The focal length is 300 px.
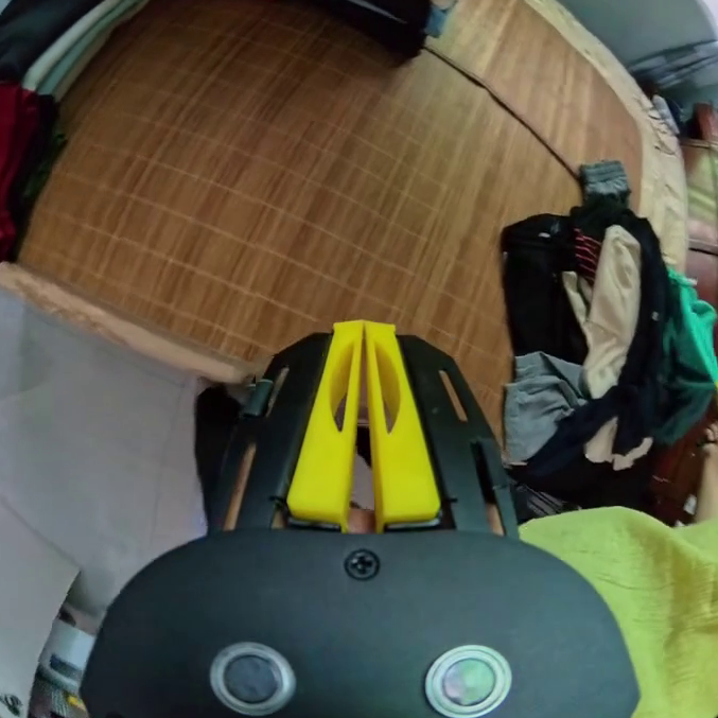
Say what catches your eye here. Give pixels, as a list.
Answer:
- green long-sleeve [694, 333]

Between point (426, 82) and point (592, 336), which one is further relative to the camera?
point (592, 336)

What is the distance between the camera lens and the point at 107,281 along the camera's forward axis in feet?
1.383

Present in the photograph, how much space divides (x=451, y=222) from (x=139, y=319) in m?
0.665

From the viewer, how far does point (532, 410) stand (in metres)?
0.751

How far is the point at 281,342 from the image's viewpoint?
1.761ft

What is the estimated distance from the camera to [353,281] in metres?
0.560

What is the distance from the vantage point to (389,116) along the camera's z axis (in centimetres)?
51.4

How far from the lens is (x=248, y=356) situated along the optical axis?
1.729 feet

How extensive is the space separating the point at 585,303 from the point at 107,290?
46.05 inches

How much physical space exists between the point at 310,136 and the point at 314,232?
0.666ft

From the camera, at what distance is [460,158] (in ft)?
1.911

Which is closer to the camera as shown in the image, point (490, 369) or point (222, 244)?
point (222, 244)

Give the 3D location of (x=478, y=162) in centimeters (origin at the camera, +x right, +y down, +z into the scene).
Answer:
(29.5, -47.4, 59.8)

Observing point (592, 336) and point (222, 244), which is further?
point (592, 336)

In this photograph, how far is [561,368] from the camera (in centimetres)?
73.1

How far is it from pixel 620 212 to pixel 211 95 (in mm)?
1185

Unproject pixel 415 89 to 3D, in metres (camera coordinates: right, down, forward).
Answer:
(0.132, -0.626, 0.516)
